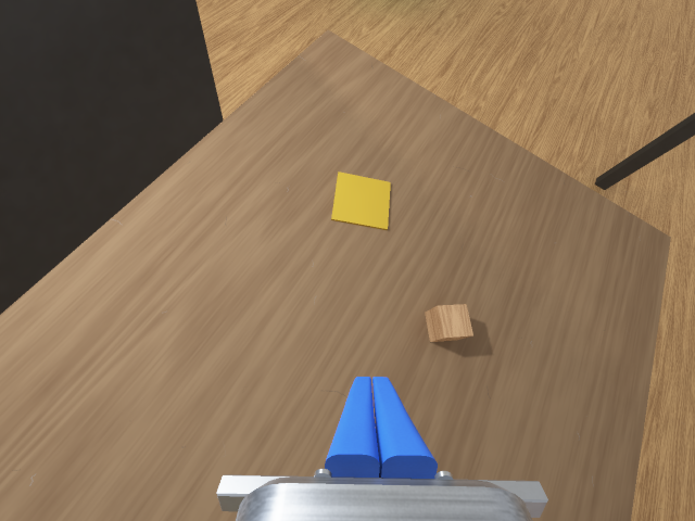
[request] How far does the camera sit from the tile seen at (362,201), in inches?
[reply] 15.8
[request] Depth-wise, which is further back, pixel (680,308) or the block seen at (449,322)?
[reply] pixel (680,308)
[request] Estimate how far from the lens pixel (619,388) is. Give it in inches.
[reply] 14.8
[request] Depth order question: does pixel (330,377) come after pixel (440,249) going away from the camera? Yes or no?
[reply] no
